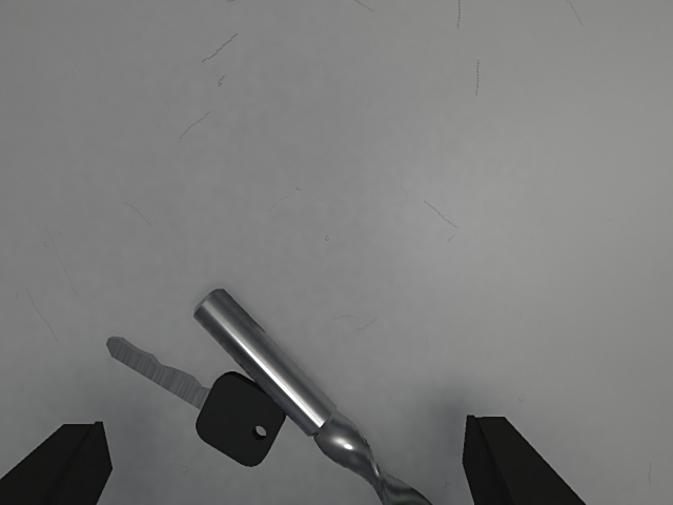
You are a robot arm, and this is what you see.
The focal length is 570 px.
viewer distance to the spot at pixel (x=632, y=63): 5 inches
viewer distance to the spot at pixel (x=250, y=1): 6 inches
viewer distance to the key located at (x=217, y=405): 6 inches
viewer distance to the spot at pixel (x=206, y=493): 6 inches
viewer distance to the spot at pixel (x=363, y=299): 6 inches
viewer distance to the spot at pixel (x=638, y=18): 5 inches
